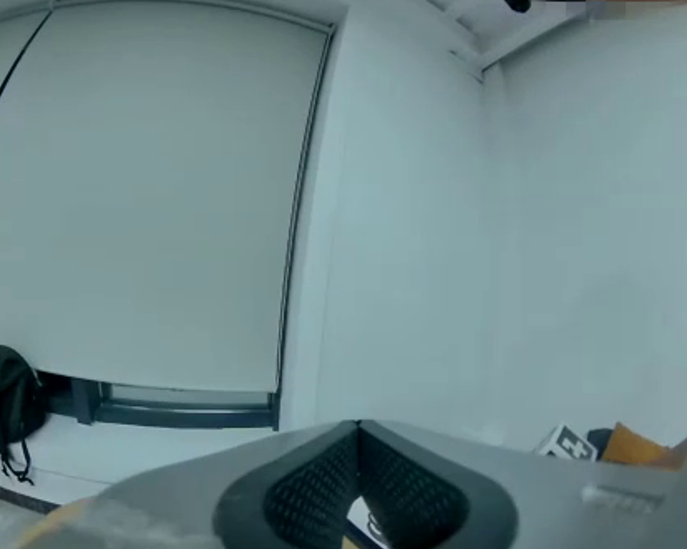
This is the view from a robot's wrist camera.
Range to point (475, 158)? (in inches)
Depth: 49.4 in.
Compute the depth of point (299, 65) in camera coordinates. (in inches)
Somewhere near 41.8 in.
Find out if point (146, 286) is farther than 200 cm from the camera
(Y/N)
N
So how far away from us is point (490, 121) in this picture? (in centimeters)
Roughly 130.2 cm from the viewpoint.
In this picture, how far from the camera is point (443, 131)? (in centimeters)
The depth is 117.1 cm.
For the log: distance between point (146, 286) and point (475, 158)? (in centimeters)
169.9 cm
